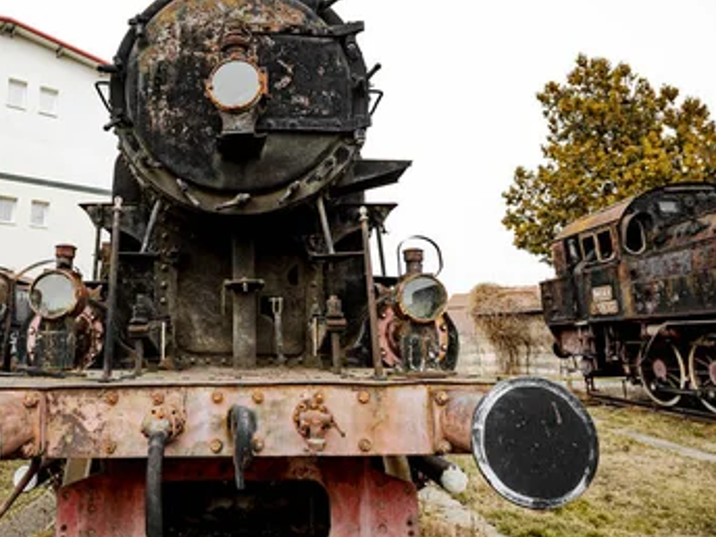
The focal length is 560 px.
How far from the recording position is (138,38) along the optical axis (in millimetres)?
2914

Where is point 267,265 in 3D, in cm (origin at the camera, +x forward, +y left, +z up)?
(316, 53, 2)

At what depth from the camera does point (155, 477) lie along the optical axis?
5.21ft

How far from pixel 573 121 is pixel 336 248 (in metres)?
15.9

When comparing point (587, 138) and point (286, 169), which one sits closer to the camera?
point (286, 169)

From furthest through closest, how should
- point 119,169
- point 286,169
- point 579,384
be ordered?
1. point 579,384
2. point 119,169
3. point 286,169

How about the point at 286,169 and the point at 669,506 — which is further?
the point at 669,506

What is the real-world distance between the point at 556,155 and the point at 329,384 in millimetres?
16548

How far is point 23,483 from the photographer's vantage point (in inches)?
79.4

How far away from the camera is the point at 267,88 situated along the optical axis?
2695mm

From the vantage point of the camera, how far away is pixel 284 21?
2997 millimetres

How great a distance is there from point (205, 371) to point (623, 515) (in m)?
3.49

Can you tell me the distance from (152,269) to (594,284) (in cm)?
943

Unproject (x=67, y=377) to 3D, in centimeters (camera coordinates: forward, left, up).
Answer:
(210, 116, -44)

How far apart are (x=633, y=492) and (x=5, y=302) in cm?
764

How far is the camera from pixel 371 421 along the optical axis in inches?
77.6

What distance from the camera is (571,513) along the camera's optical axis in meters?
4.56

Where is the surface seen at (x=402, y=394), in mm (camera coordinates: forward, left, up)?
(2004, -133, -423)

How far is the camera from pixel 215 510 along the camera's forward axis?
112 inches

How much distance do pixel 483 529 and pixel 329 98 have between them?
2.98 m

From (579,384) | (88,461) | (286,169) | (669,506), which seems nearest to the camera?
(88,461)

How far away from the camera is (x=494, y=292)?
60.3ft

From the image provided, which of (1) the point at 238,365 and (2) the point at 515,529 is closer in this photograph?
(1) the point at 238,365
